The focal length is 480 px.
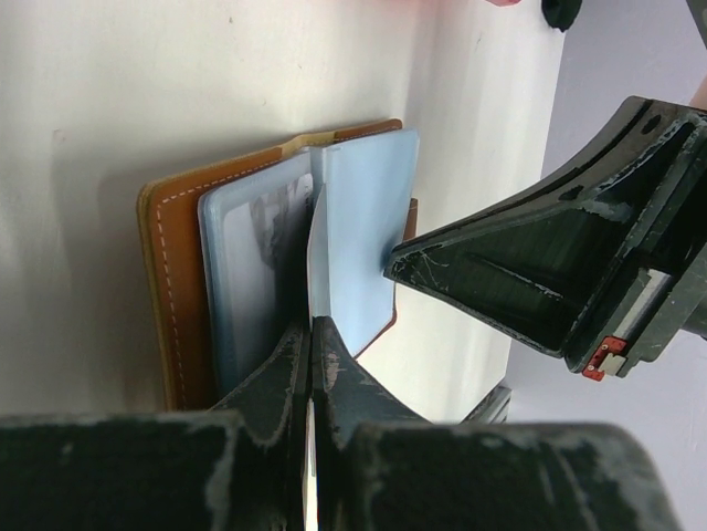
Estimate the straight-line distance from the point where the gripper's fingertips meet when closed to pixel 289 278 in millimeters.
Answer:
17

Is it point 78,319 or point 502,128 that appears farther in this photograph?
point 502,128

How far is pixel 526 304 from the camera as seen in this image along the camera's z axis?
20.7cm

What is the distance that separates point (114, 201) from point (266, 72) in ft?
0.216

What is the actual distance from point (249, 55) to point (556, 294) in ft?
0.490

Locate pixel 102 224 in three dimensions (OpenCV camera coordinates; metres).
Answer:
(-0.058, -0.009, 0.105)

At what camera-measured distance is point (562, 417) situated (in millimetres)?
720

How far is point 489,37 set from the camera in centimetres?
34.8

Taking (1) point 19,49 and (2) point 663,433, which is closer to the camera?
(1) point 19,49

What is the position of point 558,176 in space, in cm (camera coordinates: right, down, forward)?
(8.4, -3.7, 20.3)

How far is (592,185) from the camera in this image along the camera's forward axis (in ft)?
0.587

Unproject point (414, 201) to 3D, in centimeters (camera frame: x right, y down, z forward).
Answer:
(3.2, -3.4, 25.7)

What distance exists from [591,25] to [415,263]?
25.05 inches

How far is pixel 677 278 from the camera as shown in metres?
0.171

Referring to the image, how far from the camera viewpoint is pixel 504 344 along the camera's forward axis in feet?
2.074

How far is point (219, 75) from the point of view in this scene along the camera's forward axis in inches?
5.08

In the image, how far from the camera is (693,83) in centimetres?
62.5

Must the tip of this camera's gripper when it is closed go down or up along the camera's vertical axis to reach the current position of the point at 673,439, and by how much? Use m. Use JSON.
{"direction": "down", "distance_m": 0.209}

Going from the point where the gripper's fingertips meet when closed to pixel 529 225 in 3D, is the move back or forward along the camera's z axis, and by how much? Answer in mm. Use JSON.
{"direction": "forward", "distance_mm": 46}

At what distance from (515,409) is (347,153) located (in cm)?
68.7

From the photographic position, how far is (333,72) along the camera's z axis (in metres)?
0.178

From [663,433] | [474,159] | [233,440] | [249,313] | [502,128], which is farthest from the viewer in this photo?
[663,433]

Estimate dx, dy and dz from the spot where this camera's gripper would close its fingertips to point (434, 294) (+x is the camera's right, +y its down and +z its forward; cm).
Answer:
(4.9, -0.6, 6.8)

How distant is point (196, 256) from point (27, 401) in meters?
0.047

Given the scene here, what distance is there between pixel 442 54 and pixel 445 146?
0.054 m

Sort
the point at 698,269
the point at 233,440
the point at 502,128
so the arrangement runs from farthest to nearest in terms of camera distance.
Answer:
the point at 502,128 > the point at 698,269 > the point at 233,440

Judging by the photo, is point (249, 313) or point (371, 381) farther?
point (249, 313)
